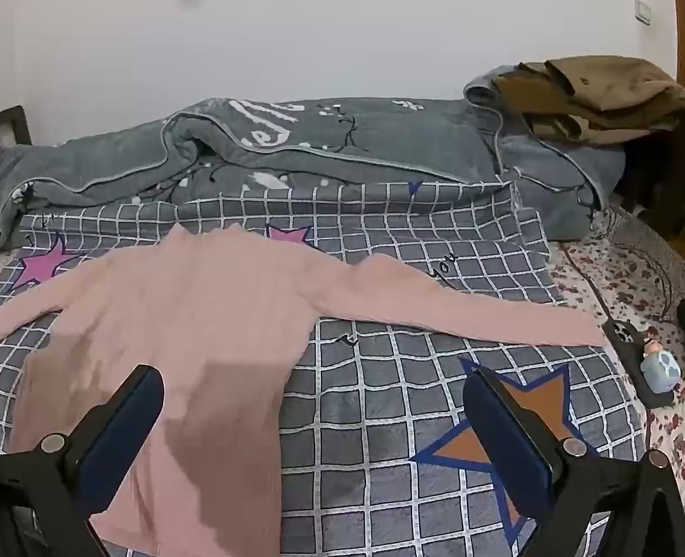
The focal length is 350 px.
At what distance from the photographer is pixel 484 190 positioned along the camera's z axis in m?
0.588

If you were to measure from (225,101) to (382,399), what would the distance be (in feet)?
2.323

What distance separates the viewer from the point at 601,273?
517mm

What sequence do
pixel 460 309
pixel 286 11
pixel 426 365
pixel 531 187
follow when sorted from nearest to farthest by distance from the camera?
1. pixel 426 365
2. pixel 460 309
3. pixel 531 187
4. pixel 286 11

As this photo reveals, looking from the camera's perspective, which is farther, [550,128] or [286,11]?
[286,11]

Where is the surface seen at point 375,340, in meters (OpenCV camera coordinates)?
(0.036, 0.066, 0.376)

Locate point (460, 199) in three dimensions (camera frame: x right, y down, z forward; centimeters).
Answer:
(21.4, -14.1, 60.0)

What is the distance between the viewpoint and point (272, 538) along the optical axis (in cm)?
21.6

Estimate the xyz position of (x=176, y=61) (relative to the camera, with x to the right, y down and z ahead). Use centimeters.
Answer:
(-46.7, -62.5, 78.8)

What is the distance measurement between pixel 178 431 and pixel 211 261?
0.967ft

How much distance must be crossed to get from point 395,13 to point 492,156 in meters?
0.510

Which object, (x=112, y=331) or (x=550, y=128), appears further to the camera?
(x=550, y=128)

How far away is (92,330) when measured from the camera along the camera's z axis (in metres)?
0.359

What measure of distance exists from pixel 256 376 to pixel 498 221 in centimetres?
49.3

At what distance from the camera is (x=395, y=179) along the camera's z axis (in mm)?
597

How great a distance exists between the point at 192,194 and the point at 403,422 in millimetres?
527

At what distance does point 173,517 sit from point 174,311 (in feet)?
0.852

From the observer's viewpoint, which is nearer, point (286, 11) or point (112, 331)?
point (112, 331)

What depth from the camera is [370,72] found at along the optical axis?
835 millimetres

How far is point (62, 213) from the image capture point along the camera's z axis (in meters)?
0.530

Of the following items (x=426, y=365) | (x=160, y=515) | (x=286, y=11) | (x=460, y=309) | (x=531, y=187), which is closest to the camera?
(x=160, y=515)

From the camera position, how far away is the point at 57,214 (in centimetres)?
52.6

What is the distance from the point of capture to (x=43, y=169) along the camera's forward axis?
57.3cm
